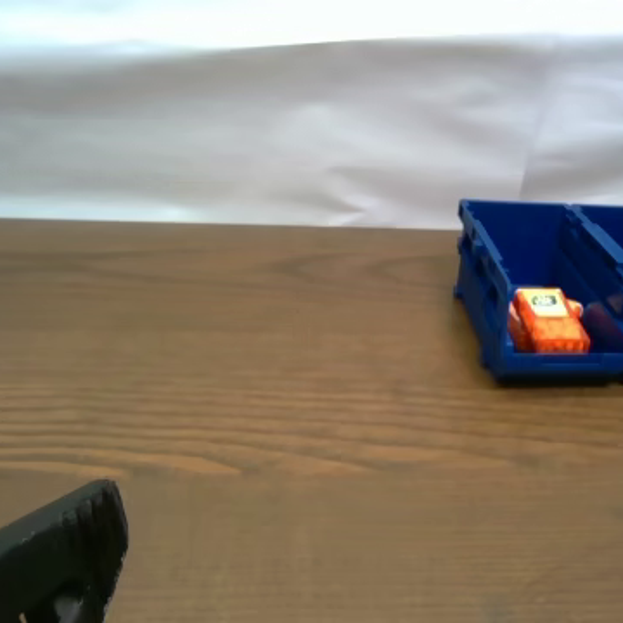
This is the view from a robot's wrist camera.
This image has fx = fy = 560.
Prompt: Looking at the image, how far left or right of the fingertips is the tray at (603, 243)? Answer in a sentence.
Response: Laterally, the tray lies away from the gripper tips by 14.3 centimetres right.

Prompt: Looking at the image, how far left or right of the fingertips is the orange candy? Answer in a sentence.
Response: Laterally, the orange candy lies away from the gripper tips by 9.5 centimetres right.

Prompt: Distance the end effector must still advance to draw level with the tray? Answer in a sentence.
Response: Moving straight along its axis, the tool tip reaches the level of the tray after 33.9 centimetres.

